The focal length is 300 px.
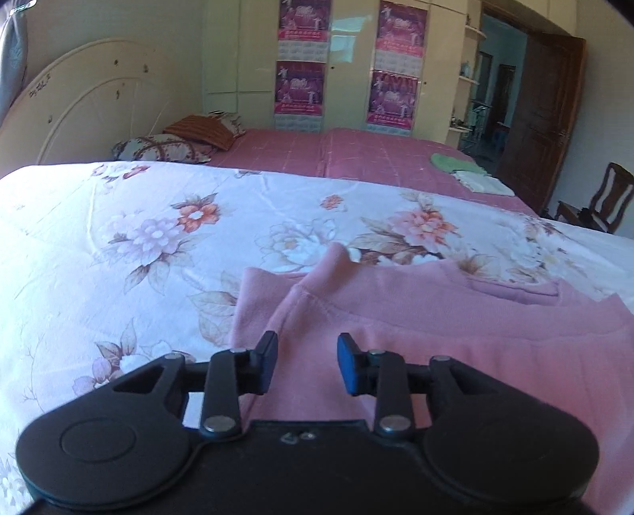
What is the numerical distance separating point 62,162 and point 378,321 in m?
1.196

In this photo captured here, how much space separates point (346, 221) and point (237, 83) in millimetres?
2263

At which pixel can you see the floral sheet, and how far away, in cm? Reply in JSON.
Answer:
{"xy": [116, 237], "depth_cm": 28.4}

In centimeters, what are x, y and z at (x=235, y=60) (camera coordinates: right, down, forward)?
(-62.5, -156.3, 191.1)

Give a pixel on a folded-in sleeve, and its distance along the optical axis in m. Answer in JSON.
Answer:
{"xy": [256, 301], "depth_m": 0.220}

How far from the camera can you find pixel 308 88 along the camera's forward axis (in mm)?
2075

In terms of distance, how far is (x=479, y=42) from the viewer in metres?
1.997

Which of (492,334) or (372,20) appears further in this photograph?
(372,20)

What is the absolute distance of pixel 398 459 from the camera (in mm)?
48

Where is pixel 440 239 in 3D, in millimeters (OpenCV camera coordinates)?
(150, -23, 338)

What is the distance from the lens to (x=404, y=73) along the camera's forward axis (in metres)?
1.974

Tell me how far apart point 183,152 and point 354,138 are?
94.7cm

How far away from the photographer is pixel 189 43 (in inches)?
62.29

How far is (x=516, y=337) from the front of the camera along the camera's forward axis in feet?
0.662

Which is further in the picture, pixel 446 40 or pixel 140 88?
pixel 446 40

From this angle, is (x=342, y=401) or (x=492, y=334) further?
(x=492, y=334)

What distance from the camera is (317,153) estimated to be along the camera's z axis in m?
1.469

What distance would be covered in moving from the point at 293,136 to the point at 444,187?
1007 mm

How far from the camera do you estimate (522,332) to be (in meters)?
0.208
